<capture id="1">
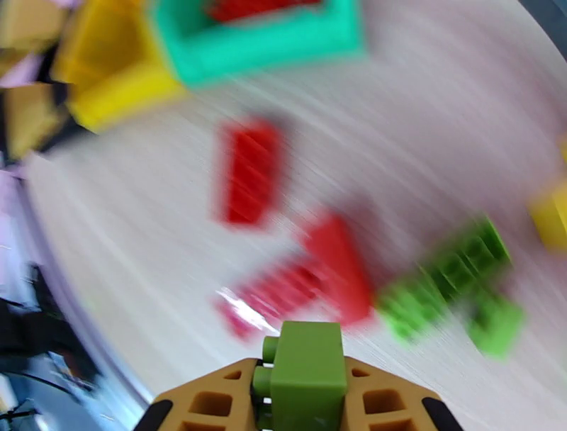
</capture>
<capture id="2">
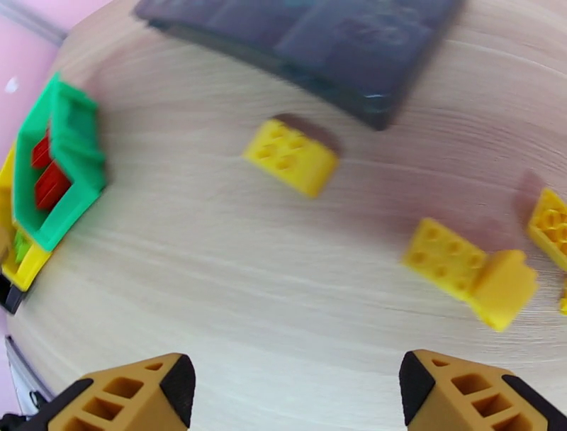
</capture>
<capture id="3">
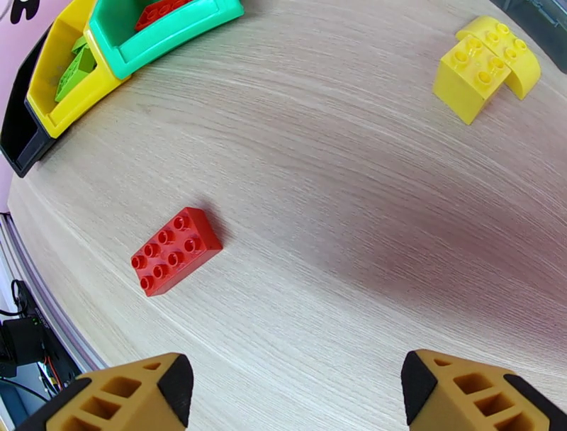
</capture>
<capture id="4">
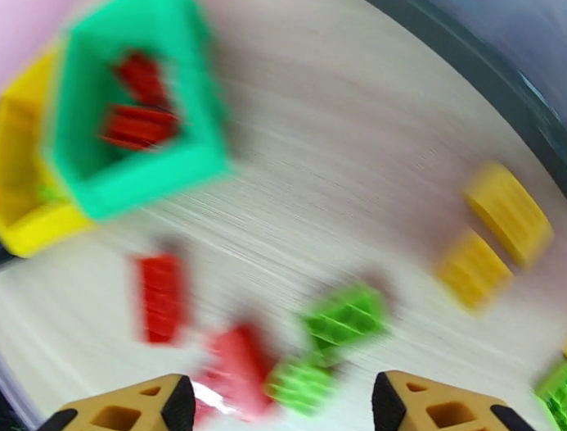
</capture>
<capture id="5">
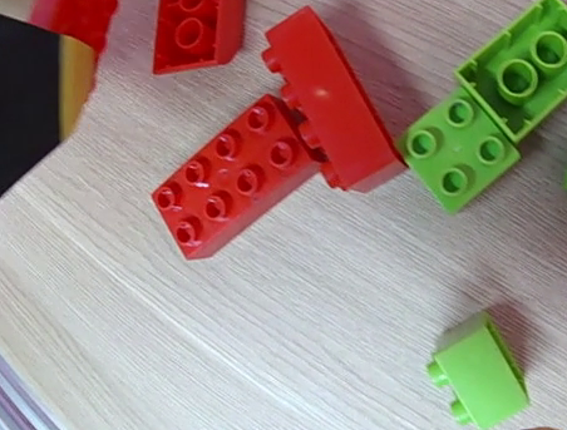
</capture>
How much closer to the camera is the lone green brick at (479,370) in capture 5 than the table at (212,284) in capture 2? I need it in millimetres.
66 mm

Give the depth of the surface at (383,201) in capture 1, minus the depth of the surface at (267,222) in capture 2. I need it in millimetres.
-41 mm

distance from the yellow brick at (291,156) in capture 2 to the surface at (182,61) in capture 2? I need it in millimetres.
roughly 180 mm

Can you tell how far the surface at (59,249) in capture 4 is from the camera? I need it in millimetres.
roughly 282 mm

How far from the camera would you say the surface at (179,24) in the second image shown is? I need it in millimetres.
roughly 193 mm

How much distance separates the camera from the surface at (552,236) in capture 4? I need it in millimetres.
roughly 178 mm

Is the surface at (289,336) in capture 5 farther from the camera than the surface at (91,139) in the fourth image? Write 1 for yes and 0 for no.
0

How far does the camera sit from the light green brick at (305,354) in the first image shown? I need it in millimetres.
roughly 74 mm

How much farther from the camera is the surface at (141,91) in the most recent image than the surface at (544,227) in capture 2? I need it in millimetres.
98 mm

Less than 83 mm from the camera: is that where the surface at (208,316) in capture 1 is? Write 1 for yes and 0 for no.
0

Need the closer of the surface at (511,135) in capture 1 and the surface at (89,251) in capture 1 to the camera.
the surface at (511,135) in capture 1

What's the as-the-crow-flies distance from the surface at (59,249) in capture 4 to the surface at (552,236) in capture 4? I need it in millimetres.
roughly 419 mm

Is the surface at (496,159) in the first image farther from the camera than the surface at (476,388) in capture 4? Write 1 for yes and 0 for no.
0

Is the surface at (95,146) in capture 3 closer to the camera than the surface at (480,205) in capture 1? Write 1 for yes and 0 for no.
0

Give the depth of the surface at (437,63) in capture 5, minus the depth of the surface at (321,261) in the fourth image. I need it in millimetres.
-30 mm

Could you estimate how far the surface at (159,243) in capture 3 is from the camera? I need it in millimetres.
roughly 179 mm

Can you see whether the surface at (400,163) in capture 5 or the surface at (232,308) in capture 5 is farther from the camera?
the surface at (232,308) in capture 5

